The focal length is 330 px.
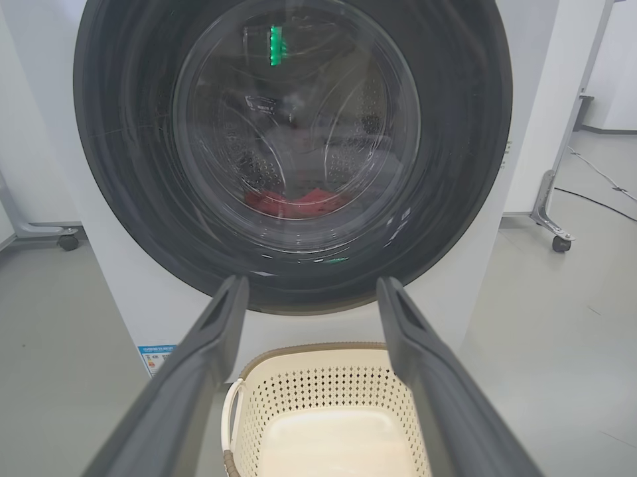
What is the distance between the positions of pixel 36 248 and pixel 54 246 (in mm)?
60

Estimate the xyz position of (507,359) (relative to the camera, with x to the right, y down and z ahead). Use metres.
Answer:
(0.386, 0.247, 0.638)

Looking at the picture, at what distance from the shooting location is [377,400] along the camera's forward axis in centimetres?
52.3

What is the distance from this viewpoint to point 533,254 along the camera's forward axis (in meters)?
1.005

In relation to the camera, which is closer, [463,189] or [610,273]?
[463,189]

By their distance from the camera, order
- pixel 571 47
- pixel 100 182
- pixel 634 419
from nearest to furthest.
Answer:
pixel 100 182, pixel 634 419, pixel 571 47

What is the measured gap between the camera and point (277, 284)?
415mm

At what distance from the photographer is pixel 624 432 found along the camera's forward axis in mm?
494

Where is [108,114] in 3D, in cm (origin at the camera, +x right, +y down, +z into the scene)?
(-20.9, -12.4, 32.1)

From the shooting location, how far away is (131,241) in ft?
1.348

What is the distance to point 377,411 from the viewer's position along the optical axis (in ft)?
1.706

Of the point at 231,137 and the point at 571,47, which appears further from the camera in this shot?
the point at 571,47

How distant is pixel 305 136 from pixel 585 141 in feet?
9.164

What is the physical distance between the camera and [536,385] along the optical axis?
581 mm

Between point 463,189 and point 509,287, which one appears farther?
point 509,287

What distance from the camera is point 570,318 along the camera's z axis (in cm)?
74.7

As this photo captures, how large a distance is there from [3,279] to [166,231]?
0.898 meters

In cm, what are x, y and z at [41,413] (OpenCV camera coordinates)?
(-48.4, 30.6, 52.4)

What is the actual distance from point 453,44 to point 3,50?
3.519 ft

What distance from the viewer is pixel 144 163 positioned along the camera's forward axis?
1.186 feet

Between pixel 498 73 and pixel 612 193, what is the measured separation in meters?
1.613

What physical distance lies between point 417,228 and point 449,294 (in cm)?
16.6

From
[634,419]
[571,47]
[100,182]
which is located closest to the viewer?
[100,182]
